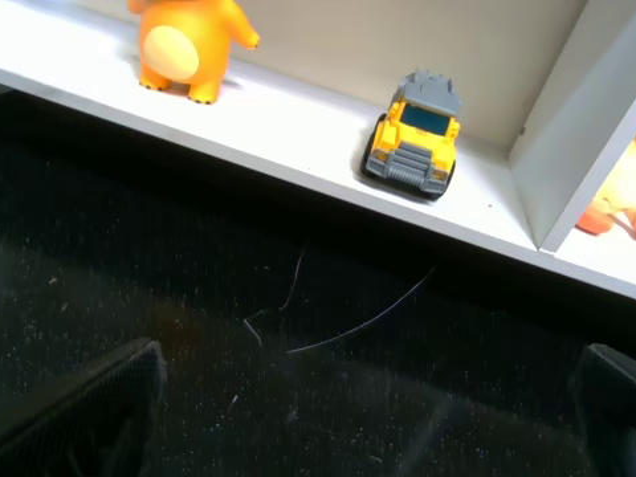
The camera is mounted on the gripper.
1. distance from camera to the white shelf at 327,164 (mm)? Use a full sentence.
Measured from the camera, the white shelf at 327,164 is 319mm away.
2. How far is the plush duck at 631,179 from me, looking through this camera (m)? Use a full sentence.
Looking through the camera, the plush duck at 631,179 is about 0.335m away.
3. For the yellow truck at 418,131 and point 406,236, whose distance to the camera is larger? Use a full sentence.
Between the yellow truck at 418,131 and point 406,236, the object deeper in the scene is point 406,236.
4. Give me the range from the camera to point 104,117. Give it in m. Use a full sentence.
The depth of point 104,117 is 0.320m.
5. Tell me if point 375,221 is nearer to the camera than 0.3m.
nope
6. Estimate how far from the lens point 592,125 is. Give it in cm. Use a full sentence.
The distance between the lens and point 592,125 is 27.4cm.
